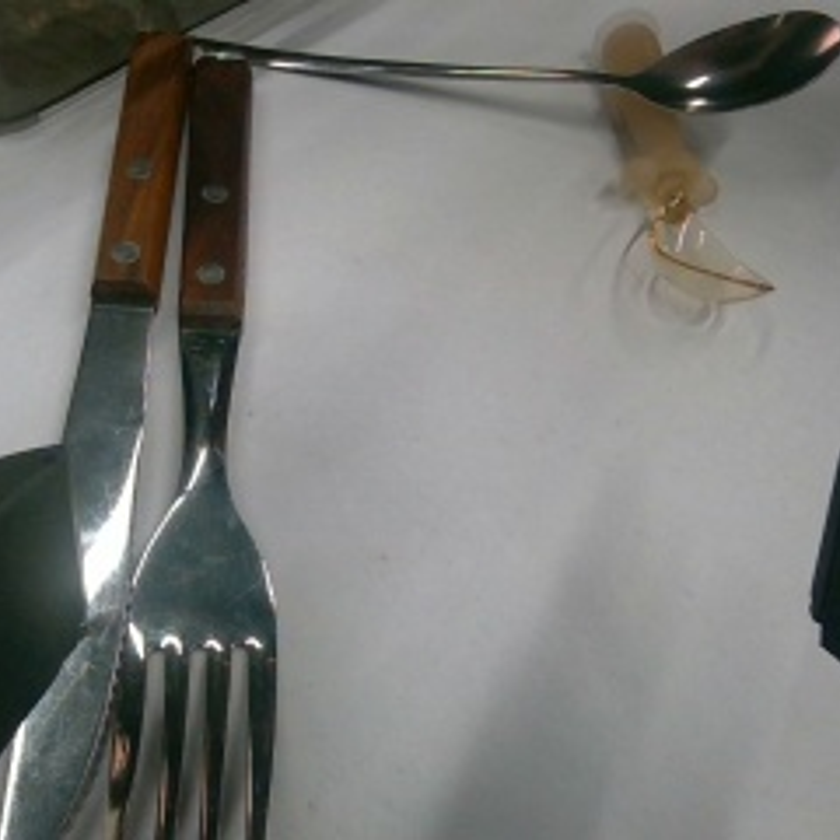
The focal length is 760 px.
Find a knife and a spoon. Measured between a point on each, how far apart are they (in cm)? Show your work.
Knife: at (61, 736), depth ≈ 11.1 cm
Spoon: at (750, 61), depth ≈ 19.8 cm
Difference in the image plane ≈ 20.1 cm
Depth difference = 19.8 - 11.1 = 8.7 cm
Distance = √(difference in the image plane² + depth difference²) = √(20.1² + 8.7²) = 21.9 cm
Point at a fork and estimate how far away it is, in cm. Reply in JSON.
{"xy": [201, 617], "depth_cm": 12.3}
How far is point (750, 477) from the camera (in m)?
0.159
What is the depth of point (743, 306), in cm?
19.1
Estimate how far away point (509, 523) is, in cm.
14.4
